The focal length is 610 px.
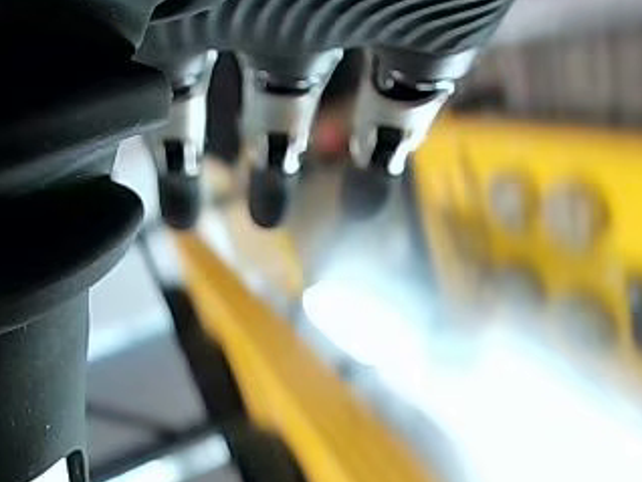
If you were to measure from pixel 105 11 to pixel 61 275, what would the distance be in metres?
0.025

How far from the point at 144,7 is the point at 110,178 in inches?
0.69

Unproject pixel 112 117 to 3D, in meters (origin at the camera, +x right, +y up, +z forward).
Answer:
(-0.020, 0.012, 0.058)

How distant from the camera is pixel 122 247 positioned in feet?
0.210

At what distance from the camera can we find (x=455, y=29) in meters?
0.096

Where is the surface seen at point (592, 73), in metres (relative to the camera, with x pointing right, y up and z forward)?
(0.376, 0.232, 0.991)

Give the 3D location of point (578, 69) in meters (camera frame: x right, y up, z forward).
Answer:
(0.365, 0.243, 1.010)

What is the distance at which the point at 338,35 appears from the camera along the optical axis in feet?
0.307

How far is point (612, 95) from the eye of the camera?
0.974 m

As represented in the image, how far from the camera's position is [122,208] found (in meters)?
0.064

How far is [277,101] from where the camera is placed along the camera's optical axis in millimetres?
159

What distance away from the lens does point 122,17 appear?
5.8cm

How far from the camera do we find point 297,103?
0.534ft

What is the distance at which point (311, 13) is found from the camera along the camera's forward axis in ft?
0.283
